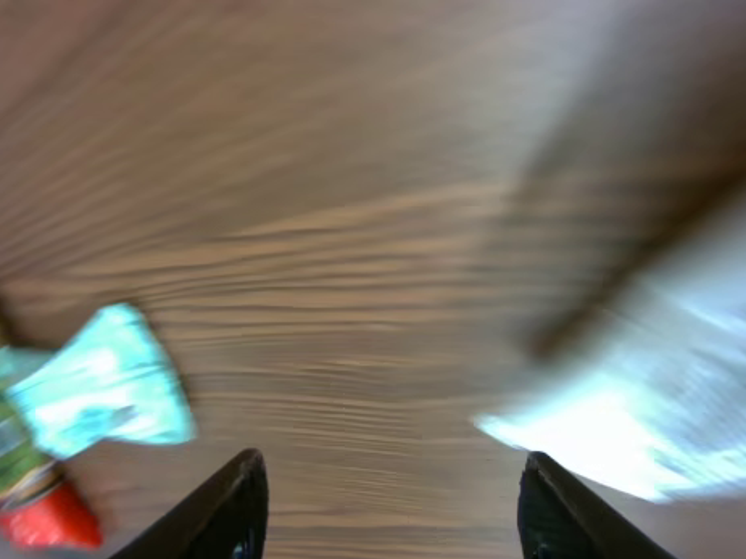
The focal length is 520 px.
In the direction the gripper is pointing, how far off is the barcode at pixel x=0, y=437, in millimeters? 198
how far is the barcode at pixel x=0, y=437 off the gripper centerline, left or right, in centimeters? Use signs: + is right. -26.1
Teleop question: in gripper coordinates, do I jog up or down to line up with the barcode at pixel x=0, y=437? down
